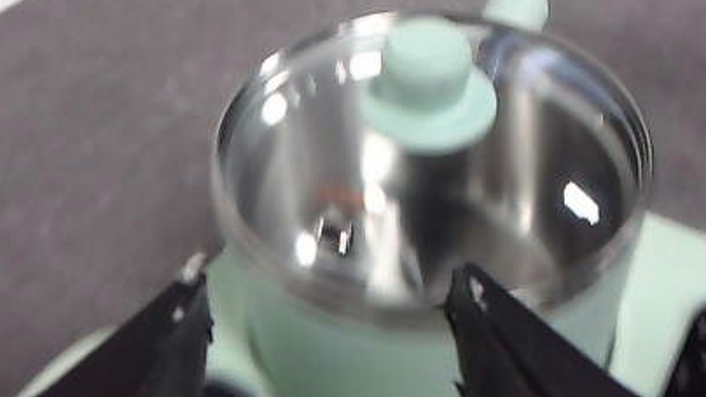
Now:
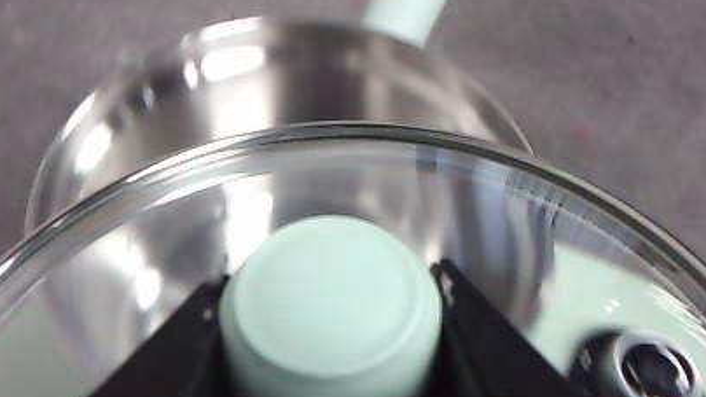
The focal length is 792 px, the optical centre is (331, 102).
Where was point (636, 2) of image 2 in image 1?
out of view
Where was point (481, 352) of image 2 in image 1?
on the gripper
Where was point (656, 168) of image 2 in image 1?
out of view
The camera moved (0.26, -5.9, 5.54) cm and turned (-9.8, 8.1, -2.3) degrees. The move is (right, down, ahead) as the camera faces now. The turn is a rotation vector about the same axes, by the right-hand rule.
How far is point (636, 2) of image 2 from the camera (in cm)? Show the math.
Match in image 1: out of view, so can't triangulate
Depth ≈ 51.5 cm
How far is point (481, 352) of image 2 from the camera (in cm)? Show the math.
Match in image 1: it moves with the camera, so can't triangulate
Depth ≈ 9.1 cm
